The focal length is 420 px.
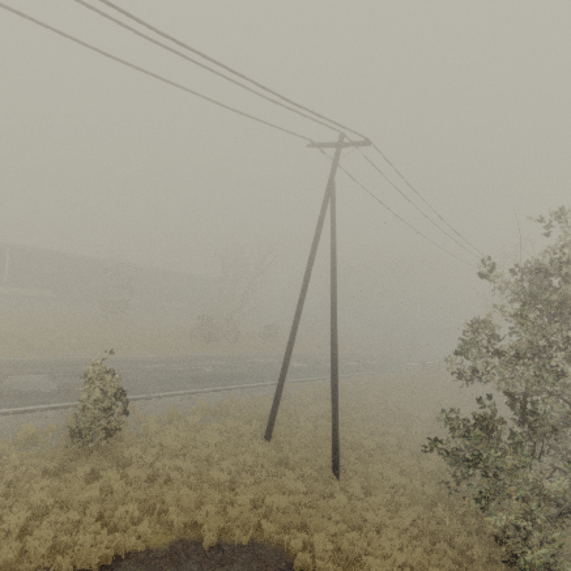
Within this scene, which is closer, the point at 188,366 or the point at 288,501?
the point at 288,501

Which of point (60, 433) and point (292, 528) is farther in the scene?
point (60, 433)

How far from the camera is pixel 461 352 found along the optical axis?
1115cm

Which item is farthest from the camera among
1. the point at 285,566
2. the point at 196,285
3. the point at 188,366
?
the point at 196,285

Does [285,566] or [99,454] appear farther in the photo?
[99,454]

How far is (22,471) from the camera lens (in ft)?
36.7

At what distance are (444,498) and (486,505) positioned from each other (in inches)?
220

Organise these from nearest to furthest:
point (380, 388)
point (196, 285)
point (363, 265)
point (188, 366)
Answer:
1. point (188, 366)
2. point (380, 388)
3. point (196, 285)
4. point (363, 265)

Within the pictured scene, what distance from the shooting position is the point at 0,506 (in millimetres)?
9678

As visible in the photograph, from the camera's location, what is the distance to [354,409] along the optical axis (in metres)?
23.2

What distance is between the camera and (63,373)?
65.9 ft

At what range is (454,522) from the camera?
12173 mm

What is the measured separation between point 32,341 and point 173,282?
27.8 metres

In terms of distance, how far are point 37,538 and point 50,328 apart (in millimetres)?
24015

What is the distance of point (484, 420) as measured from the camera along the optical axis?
9732 mm

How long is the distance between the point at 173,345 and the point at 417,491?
22.5 meters

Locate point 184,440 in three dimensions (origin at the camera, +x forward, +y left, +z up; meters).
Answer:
(14.79, 3.71, -5.79)
